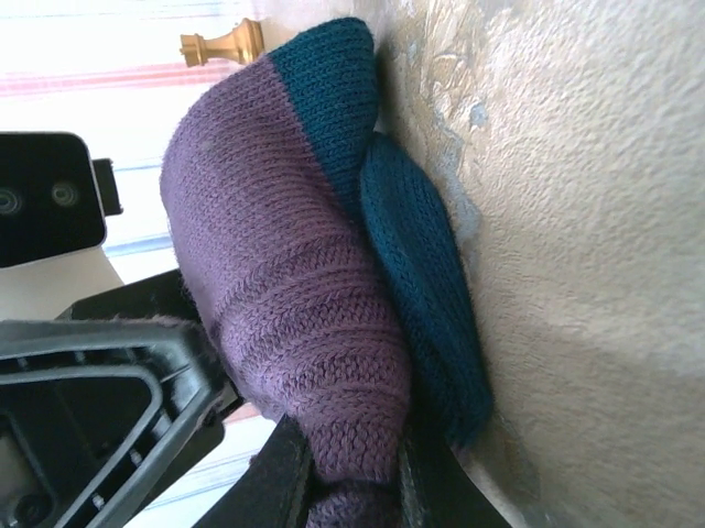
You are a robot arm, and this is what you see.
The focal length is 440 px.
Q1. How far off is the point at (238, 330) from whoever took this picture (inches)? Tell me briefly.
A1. Close to 3.3 inches.

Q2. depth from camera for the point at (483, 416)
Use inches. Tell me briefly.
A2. 3.2 inches from the camera.

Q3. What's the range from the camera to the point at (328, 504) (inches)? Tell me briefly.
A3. I'd say 2.7 inches.

